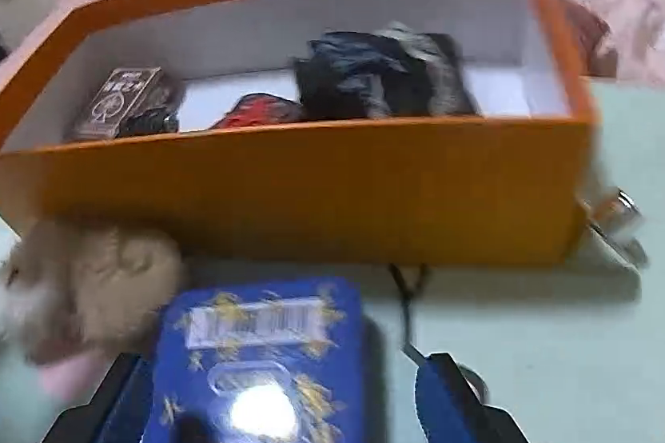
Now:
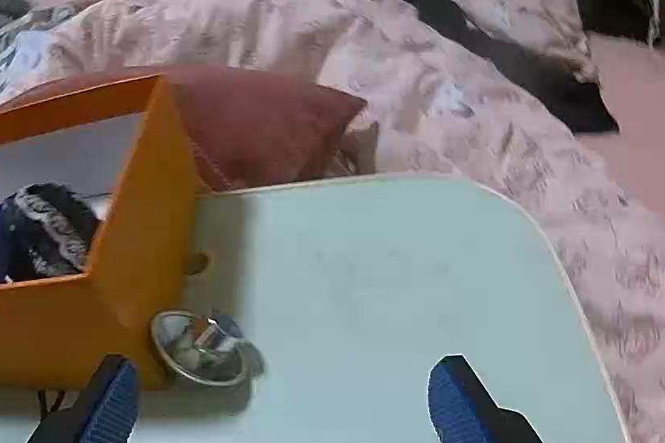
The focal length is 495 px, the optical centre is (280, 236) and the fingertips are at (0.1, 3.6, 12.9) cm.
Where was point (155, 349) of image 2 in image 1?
[583, 219]
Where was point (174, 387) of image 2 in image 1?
[570, 272]
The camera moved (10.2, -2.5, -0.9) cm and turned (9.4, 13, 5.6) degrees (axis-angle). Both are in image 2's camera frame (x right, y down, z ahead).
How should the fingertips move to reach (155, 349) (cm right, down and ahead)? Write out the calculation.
In image 1: (583, 219)
Lens distortion: too large to triangulate
Depth by eye ≈ 15.9 cm
Right of the camera ≈ -4.2 cm
Down from the camera ≈ 3.8 cm
From the fingertips = (right, down, depth) - fingertips = (-4.2, 3.8, 15.9) - (0.1, 3.6, 12.9) = (-4.3, 0.2, 3.0) cm
Between the fingers? no
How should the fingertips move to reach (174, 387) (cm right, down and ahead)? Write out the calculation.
In image 1: (570, 272)
Lens distortion: too large to triangulate
Depth by eye ≈ 16.9 cm
Right of the camera ≈ -3.8 cm
Down from the camera ≈ 5.4 cm
From the fingertips = (right, down, depth) - fingertips = (-3.8, 5.4, 16.9) - (0.1, 3.6, 12.9) = (-3.9, 1.8, 4.0) cm
Between the fingers? no
